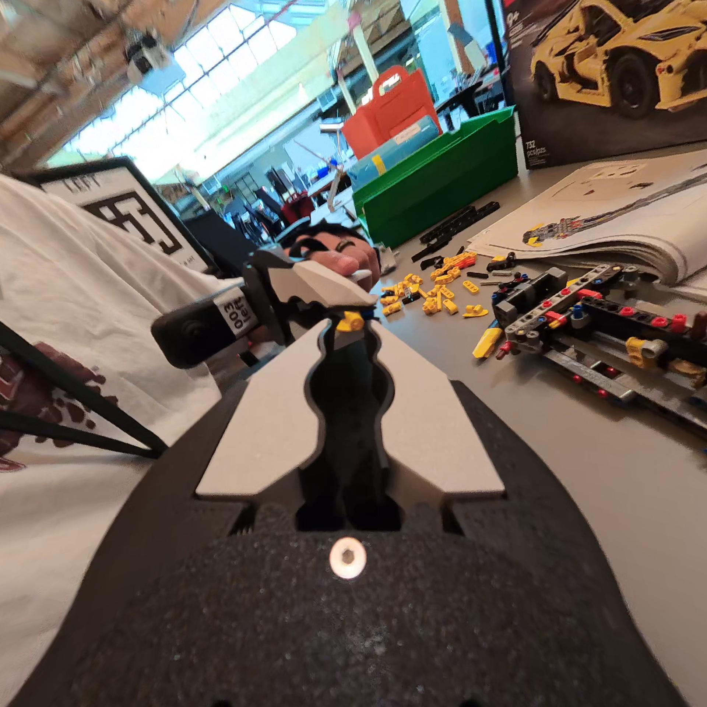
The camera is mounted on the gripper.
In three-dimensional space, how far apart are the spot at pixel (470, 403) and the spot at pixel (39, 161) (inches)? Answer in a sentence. The segment joining the spot at pixel (470, 403) and the spot at pixel (39, 161) has a length of 259.4 in.
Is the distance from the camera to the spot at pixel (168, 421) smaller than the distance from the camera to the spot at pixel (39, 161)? Yes
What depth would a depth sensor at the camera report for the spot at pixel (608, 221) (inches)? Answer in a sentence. The z-distance from the camera to the spot at pixel (608, 221) is 10.9 in.
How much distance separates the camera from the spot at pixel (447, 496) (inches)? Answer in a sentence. The distance from the camera to the spot at pixel (447, 496) is 2.5 in.
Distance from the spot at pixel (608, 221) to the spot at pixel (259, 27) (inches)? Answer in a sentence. Measured point to point, the spot at pixel (259, 27) and the spot at pixel (608, 221) are 273.2 in apart.
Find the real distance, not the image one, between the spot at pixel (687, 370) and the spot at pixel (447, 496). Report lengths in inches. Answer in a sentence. The segment joining the spot at pixel (687, 370) and the spot at pixel (447, 496) has a length of 7.2 in.
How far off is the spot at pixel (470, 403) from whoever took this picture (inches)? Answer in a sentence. The estimated depth of the spot at pixel (470, 403) from the camera is 3.4 in.
